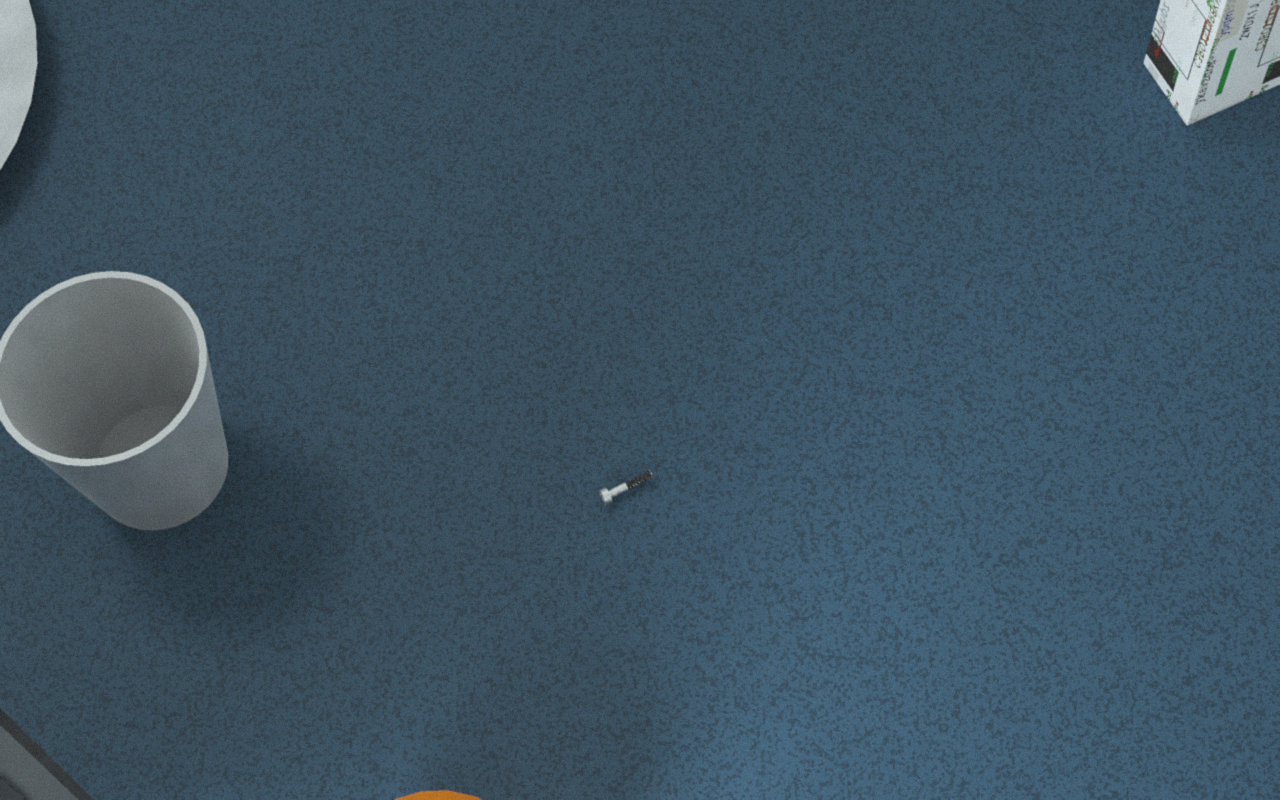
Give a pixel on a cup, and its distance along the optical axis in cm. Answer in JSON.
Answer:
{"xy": [116, 396], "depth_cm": 98.2}

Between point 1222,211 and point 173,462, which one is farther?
point 1222,211

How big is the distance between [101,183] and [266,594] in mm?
232

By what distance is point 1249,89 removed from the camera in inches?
40.72

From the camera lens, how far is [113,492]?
91.7cm

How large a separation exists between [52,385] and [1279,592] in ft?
1.740

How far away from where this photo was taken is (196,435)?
0.912m

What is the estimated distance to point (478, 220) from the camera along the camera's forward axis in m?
1.036

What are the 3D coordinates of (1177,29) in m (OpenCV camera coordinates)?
(0.245, -0.169, 1.004)

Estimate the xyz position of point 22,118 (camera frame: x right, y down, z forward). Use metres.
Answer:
(-0.295, -0.134, 1.052)

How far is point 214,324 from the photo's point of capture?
1.019 metres

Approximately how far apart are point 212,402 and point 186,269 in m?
0.130

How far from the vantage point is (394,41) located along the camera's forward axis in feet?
3.551

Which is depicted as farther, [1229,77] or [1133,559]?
[1229,77]

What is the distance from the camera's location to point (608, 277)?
1.019 metres

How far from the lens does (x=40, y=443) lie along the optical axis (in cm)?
92.1

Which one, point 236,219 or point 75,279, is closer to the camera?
point 75,279

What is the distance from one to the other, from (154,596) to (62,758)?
79 millimetres
